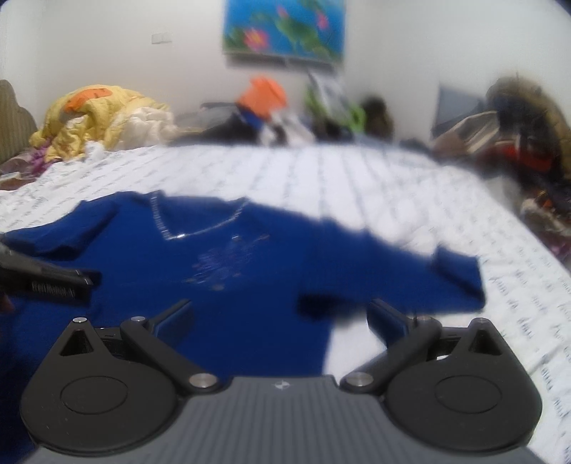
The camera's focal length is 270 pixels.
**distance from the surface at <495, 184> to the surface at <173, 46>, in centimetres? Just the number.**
255.7

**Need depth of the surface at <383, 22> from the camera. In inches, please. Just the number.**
81.2

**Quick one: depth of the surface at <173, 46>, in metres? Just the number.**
1.643

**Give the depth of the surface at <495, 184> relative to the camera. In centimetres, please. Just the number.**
122.5

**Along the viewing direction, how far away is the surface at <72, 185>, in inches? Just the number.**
19.1

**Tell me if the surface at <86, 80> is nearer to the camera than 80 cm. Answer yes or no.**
no

